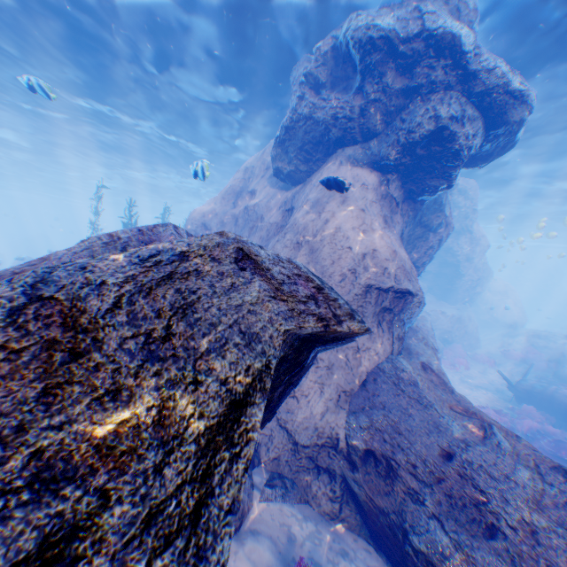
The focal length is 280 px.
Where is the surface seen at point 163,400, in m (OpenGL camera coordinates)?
(-0.54, -0.53, -1.29)

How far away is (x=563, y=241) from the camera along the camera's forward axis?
3978 cm

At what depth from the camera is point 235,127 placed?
16.2 meters

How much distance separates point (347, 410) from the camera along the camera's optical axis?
5324 millimetres

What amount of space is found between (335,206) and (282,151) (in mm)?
3813

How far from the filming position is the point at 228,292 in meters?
1.75

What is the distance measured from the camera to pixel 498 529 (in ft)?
11.6

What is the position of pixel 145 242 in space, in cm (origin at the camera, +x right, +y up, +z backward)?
(-189, 57, -390)

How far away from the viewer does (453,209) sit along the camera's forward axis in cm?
2003

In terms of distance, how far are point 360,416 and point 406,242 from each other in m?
6.79

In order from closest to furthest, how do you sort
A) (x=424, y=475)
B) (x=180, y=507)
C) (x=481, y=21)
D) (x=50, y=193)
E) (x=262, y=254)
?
(x=180, y=507), (x=262, y=254), (x=424, y=475), (x=481, y=21), (x=50, y=193)

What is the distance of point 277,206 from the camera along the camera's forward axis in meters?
10.0

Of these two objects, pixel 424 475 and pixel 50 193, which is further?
pixel 50 193

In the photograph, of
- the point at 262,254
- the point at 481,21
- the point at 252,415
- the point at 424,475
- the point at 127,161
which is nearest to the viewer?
the point at 252,415

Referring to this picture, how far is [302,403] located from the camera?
560cm

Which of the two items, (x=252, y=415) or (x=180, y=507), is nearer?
(x=180, y=507)

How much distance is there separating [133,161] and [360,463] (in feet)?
93.0

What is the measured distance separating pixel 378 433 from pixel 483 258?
26.1 m

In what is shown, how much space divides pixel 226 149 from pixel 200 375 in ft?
69.1

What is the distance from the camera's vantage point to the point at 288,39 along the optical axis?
375 inches

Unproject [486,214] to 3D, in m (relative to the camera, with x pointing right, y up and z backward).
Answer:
(21.37, 7.22, -29.80)

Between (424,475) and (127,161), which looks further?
(127,161)

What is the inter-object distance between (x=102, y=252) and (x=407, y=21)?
26.7 feet
